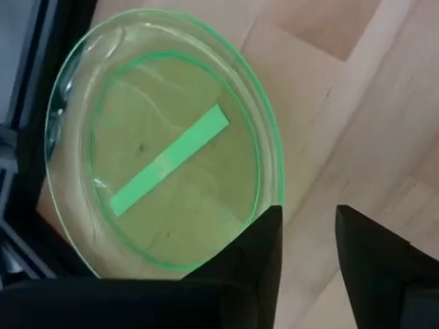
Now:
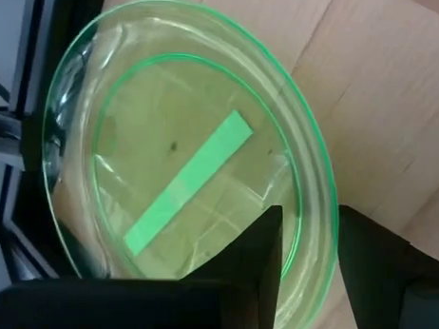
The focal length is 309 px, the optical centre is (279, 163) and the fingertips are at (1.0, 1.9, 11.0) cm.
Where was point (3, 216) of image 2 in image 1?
out of view
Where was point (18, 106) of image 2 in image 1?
[14, 120]
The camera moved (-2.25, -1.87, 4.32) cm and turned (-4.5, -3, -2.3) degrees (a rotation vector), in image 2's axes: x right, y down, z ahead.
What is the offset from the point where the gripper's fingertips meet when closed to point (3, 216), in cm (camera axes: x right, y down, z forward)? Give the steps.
Match in image 1: out of view, so can't triangulate
Depth by eye: about 18.4 cm
Right of the camera: about -16.7 cm
Down from the camera: about 3.2 cm
Offset = (right, down, depth) - fingertips = (-16.7, 3.2, 18.4) - (1.0, 1.9, 11.0) = (-17.7, 1.3, 7.4) cm
Is that point where the fingertips would close? no
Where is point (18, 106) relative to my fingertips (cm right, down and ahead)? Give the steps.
Match in image 1: (14, 120)
Lens distortion: small
With the camera's turn undone = (14, 120) rotated by (4.5, 3, 2.3) degrees = (40, 87)
Shift in x = 40 - 18 = 22 px
Pixels from centre = 40 - 279 = -239 px
Depth = (focal length * move right - pixels from centre * move ahead) / shift = (309 * (-2.25) - (-239) * 4.32) / 22 = (-695.25 - (-1032.48)) / 22 = 337.23 / 22 = 15.3 cm
Right of the camera: about -13.1 cm
Down from the camera: about -2.9 cm
Offset = (right, down, depth) - fingertips = (-13.1, -2.9, 15.3) - (1.0, 1.9, 11.0) = (-14.1, -4.8, 4.3) cm
Is that point where the fingertips would close? no
